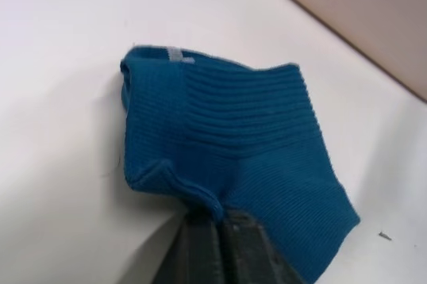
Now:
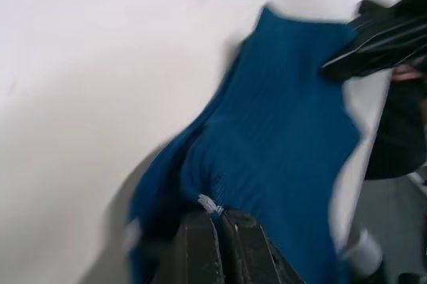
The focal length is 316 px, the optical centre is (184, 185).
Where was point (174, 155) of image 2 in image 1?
moved
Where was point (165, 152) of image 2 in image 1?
moved
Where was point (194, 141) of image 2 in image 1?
moved
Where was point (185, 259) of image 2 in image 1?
on the gripper
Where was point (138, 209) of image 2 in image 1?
moved
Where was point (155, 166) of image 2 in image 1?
moved
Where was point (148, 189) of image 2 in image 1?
moved
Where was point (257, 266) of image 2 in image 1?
on the gripper
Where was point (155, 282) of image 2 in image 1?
on the gripper
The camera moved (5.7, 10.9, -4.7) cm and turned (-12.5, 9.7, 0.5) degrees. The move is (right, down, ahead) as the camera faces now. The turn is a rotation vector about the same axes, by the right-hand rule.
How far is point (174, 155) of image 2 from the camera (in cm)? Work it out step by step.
Same point in image 1: it moved, so can't triangulate
Depth ≈ 11.1 cm
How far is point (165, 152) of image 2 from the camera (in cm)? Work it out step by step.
Same point in image 1: it moved, so can't triangulate
Depth ≈ 11.3 cm
